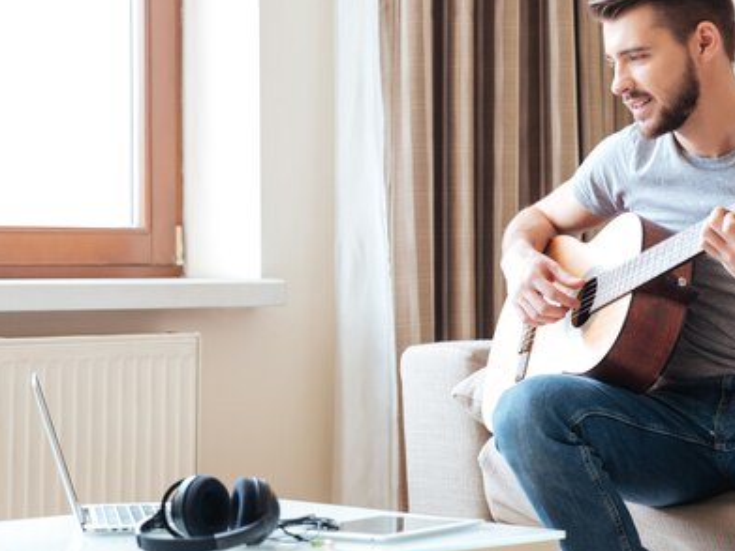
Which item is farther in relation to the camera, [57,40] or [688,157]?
[57,40]

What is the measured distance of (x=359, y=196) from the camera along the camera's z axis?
11.1ft

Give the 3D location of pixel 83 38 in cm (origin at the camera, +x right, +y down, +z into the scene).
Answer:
(-56, -47, 334)

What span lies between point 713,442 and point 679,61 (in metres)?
0.53

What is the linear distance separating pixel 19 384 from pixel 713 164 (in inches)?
50.2

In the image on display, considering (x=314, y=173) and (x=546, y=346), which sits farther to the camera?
(x=314, y=173)

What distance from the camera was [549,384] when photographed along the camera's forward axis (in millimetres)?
2279

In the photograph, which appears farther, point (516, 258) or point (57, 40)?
point (57, 40)

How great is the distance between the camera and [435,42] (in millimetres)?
3442

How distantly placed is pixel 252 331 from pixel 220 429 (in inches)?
8.0

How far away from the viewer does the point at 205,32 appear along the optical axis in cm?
341

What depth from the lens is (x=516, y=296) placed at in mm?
2539

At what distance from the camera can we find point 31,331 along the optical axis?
3048 mm

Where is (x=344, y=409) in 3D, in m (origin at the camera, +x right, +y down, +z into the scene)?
(-0.04, 0.27, 3.36)

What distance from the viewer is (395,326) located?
3321mm

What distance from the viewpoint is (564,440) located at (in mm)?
2209

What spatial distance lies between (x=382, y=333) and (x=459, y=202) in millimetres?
313

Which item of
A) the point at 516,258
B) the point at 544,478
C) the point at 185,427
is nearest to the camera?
the point at 544,478

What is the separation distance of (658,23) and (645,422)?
56 cm

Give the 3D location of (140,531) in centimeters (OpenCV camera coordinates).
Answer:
(-23, 26, 175)

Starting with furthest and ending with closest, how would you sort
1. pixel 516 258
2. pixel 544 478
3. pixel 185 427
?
pixel 185 427 → pixel 516 258 → pixel 544 478

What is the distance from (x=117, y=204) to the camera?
134 inches

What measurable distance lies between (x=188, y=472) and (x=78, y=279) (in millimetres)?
423
